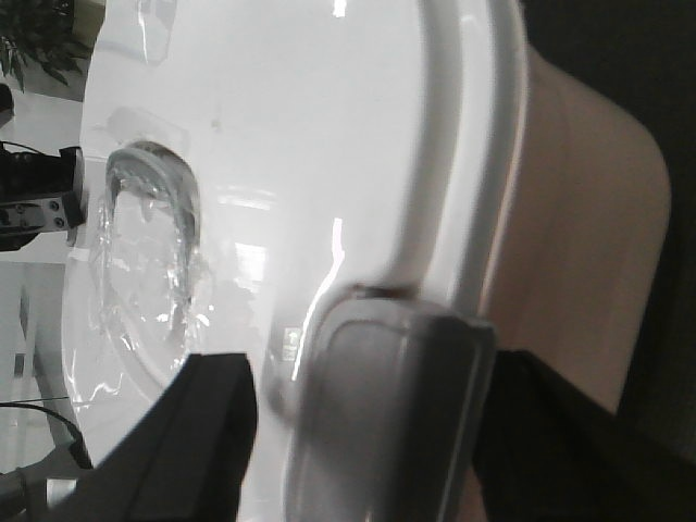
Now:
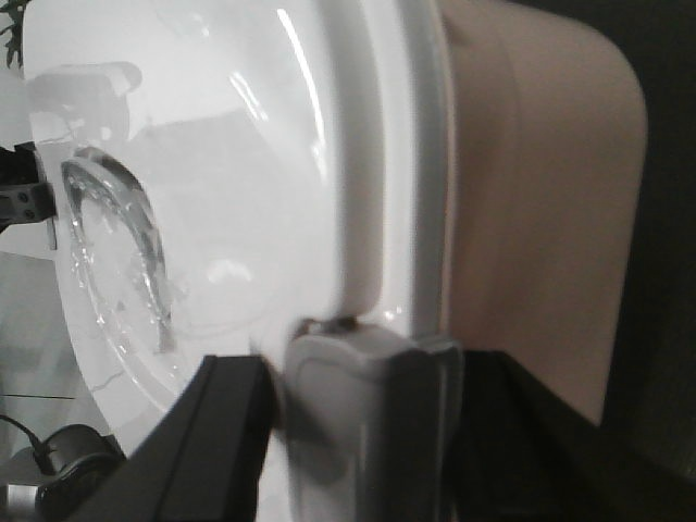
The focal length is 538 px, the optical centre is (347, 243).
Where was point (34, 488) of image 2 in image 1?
[72, 482]
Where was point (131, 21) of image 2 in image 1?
out of view
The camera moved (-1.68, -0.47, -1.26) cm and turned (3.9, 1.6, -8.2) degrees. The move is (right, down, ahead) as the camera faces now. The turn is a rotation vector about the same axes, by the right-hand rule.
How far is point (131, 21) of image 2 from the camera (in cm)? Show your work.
In image 1: out of view, so can't triangulate
Estimated depth ≈ 13.0 cm
